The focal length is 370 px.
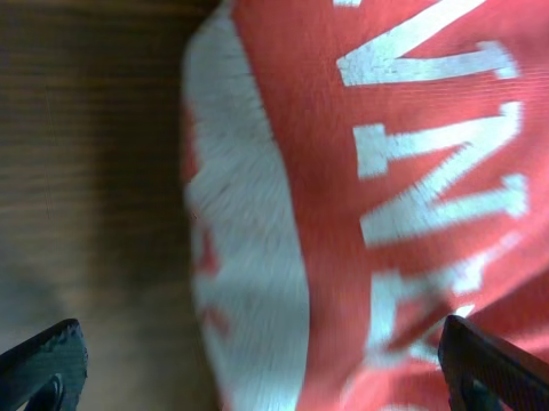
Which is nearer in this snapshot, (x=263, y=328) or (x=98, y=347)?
(x=263, y=328)

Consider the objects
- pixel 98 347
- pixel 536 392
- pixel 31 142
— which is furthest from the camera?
pixel 98 347

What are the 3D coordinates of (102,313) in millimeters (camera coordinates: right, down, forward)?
(-50, 31, 105)

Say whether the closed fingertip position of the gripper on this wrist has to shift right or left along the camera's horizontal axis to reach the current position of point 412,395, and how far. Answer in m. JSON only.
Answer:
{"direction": "right", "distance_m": 0.043}

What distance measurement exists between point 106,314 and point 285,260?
6.5cm

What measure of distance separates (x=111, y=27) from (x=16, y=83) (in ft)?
0.082

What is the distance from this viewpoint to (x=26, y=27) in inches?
3.16

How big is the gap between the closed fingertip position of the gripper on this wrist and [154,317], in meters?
0.036

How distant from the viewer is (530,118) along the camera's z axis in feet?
0.256

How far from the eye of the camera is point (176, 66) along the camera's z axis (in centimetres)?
9.1

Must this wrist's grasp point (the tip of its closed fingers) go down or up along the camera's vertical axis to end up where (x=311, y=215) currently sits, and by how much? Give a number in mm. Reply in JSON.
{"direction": "up", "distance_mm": 32}

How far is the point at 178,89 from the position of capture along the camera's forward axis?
9.3 cm

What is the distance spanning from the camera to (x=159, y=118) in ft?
0.307

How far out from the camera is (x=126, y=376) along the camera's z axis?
114 mm

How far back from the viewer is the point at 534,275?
99 mm

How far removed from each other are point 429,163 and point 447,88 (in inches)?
0.56

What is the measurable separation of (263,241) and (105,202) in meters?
0.050

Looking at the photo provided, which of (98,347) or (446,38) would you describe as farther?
(98,347)

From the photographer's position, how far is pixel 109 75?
0.287ft

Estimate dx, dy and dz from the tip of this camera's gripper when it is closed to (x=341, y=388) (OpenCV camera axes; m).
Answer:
(0.018, 0.007, -0.012)

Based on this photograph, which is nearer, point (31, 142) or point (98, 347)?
point (31, 142)

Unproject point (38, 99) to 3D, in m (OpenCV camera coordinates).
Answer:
(-0.055, -0.025, 0.085)

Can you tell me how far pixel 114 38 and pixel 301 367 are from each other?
8.5cm

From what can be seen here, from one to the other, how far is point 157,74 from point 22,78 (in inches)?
1.18

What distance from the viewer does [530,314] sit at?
9.9 centimetres

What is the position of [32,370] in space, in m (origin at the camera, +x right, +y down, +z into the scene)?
(-0.049, 0.033, 0.073)

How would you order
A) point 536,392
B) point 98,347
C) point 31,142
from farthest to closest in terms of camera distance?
point 98,347
point 31,142
point 536,392
